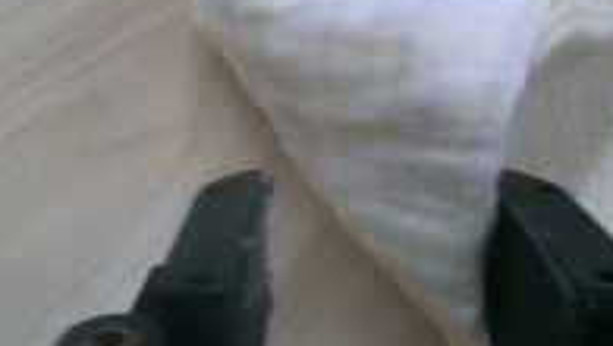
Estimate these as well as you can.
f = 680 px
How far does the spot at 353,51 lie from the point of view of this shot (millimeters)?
about 104 mm
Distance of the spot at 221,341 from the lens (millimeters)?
about 70 mm
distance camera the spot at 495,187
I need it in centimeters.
about 9.1 cm
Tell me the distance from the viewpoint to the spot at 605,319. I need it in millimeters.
about 70 mm
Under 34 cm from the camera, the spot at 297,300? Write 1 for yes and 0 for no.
1
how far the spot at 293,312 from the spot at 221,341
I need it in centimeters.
about 6.7 cm
